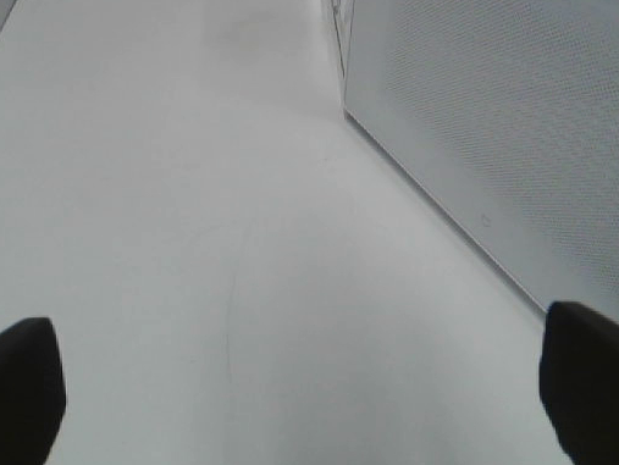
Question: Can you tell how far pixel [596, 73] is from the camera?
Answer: 12.0 inches.

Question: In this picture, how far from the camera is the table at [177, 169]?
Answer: 19.4 inches.

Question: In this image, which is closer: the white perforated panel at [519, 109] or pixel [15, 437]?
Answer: Pixel [15, 437].

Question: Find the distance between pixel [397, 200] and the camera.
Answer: 18.8 inches.

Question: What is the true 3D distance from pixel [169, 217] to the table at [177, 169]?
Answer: 2.1 inches.

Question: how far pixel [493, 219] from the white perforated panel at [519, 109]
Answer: 3.5 inches.

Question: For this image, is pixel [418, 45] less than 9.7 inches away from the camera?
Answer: No.

